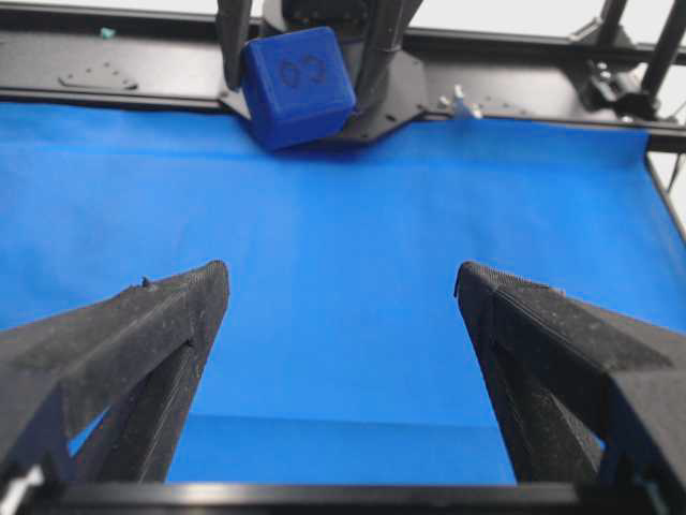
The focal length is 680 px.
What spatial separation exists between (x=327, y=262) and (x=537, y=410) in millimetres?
391

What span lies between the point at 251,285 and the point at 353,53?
0.221 metres

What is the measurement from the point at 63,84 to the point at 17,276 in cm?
25.1

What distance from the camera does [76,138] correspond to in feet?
1.964

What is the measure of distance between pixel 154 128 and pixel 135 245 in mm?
141

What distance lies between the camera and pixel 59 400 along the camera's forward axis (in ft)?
0.297

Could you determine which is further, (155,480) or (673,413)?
(155,480)

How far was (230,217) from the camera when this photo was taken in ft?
1.791

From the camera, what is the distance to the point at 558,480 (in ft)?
0.394

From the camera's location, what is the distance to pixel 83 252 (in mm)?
510

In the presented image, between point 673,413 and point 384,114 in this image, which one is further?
point 384,114

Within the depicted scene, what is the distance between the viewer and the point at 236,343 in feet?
1.512

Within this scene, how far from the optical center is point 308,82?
1.413 feet

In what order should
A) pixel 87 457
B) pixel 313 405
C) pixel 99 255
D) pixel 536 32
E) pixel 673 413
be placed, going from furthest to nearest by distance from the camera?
pixel 536 32 > pixel 99 255 > pixel 313 405 > pixel 87 457 > pixel 673 413

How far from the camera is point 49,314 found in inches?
18.40

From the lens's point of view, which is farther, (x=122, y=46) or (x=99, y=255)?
(x=122, y=46)

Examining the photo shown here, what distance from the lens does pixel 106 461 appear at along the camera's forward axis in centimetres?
12.5

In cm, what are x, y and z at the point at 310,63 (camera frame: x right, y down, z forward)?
(-1.3, -12.0, 43.3)

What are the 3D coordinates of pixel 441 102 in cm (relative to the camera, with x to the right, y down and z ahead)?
(10.8, -14.8, 66.9)

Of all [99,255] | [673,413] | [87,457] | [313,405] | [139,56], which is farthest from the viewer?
[139,56]

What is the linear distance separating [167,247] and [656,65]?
524 mm

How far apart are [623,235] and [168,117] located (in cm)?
40.7

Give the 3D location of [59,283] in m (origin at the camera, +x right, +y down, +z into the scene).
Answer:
(-0.194, 0.022, 0.487)
